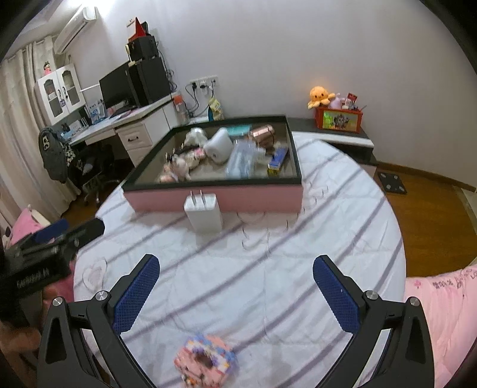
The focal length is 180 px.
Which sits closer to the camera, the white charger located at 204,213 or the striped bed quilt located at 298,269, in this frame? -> striped bed quilt
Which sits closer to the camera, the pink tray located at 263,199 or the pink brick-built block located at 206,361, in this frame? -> pink brick-built block
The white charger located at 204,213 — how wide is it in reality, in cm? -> 4
